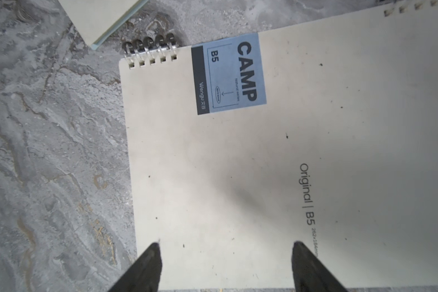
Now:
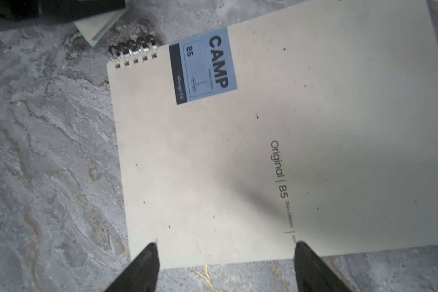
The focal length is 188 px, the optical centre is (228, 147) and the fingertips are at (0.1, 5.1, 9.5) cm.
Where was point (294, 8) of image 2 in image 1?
[335, 19]
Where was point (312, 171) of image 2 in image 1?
[343, 199]
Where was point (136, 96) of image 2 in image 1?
[151, 100]
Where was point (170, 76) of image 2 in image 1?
[191, 82]
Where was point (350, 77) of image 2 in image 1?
[389, 102]
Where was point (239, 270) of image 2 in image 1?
out of view
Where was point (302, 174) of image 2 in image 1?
[331, 201]
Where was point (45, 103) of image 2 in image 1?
[44, 98]
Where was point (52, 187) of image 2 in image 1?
[51, 192]
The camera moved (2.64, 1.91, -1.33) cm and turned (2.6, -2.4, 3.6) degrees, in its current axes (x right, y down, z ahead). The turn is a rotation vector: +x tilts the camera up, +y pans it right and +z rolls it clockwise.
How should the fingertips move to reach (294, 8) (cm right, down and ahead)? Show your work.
Match in image 1: (335, 19)
Lens distortion: small
With the camera's turn undone = (335, 19) rotated by (-2.6, 2.4, -3.6) degrees = (334, 22)
Parallax in x = 334 − 294 = 40 px
Pixels from centre = 334 − 228 = 106 px
Depth = (focal length × move right − pixels from centre × move ahead) / parallax = (188 × 2.64 − 106 × (-1.33)) / 40 = (496.32 − (-140.98)) / 40 = 637.3 / 40 = 15.9 cm
Right of the camera ≈ 5.7 cm
Down from the camera ≈ -11.0 cm
From the fingertips = (right, down, depth) − fingertips = (5.7, -11.0, 15.9) − (0.1, 5.1, 9.5) = (5.6, -16.1, 6.4) cm
Between the fingers? no
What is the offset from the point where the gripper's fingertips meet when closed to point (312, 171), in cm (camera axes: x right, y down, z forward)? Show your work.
Match in image 1: (343, 199)
Lens distortion: small
With the camera's turn undone = (343, 199) rotated by (-2.6, 2.4, -3.6) degrees = (359, 202)
Parallax in x = 359 − 312 = 47 px
Pixels from centre = 359 − 228 = 131 px
Depth = (focal length × move right − pixels from centre × move ahead) / parallax = (188 × 2.64 − 131 × (-1.33)) / 47 = (496.32 − (-174.23)) / 47 = 670.55 / 47 = 14.3 cm
Right of the camera = (x − centre x) × depth / focal length = (312 − 228) × 14.3 / 188 = 6.4 cm
Down from the camera = (y − centre y) × depth / focal length = (171 − 147) × 14.3 / 188 = 1.8 cm
From the fingertips = (right, down, depth) − fingertips = (6.4, 1.8, 14.3) − (0.1, 5.1, 9.5) = (6.3, -3.3, 4.8) cm
Between the fingers? no
